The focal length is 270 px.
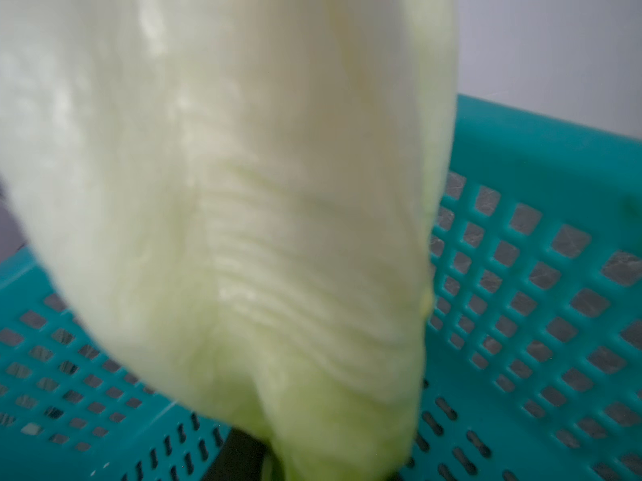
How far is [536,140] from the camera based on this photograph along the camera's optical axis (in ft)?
0.23

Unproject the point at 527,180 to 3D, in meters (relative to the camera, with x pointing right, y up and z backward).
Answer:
(0.054, 0.015, -0.076)

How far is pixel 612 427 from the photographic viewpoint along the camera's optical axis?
9.5 cm

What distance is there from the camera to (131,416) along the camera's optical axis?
0.14m

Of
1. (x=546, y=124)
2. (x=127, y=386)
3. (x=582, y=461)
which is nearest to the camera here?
(x=546, y=124)

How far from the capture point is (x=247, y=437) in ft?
0.21

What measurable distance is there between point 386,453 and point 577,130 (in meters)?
0.08

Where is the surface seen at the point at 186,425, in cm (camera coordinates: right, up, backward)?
(-7.3, -9.3, -14.3)

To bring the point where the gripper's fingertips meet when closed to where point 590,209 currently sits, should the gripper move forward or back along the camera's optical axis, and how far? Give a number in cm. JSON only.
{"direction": "back", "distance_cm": 2.8}

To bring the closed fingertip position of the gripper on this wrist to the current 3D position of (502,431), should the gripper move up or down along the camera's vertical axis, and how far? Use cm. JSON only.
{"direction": "down", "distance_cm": 2.5}

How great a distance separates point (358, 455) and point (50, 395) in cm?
13.5

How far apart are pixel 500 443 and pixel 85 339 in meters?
0.18

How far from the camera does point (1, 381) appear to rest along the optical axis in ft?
0.31

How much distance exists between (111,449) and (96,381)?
4.0cm

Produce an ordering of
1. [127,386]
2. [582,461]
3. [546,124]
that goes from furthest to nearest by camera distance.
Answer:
[127,386] > [582,461] > [546,124]

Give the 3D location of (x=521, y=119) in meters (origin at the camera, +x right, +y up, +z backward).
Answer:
(0.053, 0.030, -0.076)

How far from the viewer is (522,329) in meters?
0.10

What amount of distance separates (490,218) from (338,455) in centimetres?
7.7

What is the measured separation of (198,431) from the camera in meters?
0.14

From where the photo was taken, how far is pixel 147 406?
0.466ft

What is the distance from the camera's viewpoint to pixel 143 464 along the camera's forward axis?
0.14m

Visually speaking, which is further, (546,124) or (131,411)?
(131,411)

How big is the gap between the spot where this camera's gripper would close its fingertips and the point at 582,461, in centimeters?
10.4

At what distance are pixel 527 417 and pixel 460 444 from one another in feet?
0.09

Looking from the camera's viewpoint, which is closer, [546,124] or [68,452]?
[546,124]

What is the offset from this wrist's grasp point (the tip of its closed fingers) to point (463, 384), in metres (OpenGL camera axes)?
(0.072, -0.013, -0.035)

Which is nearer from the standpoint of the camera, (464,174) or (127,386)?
(464,174)
